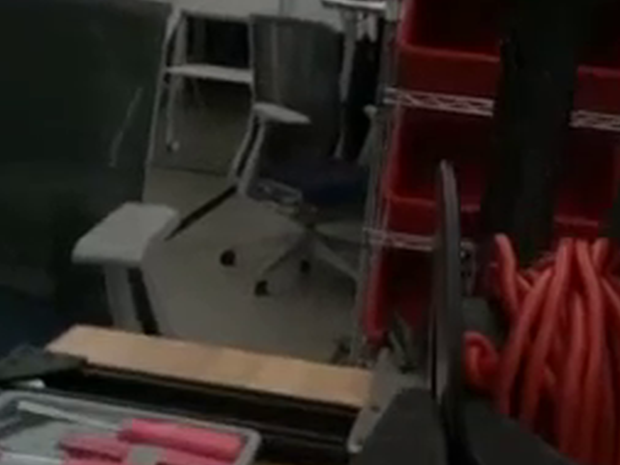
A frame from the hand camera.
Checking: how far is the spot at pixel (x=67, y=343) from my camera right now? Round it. 76 centimeters
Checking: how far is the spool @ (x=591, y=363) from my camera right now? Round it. 12 centimeters
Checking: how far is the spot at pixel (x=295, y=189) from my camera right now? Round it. 309 centimeters
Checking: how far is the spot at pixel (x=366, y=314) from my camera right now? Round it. 204 centimeters
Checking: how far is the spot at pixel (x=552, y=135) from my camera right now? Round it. 47 centimeters
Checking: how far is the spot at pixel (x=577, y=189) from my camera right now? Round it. 190 centimeters
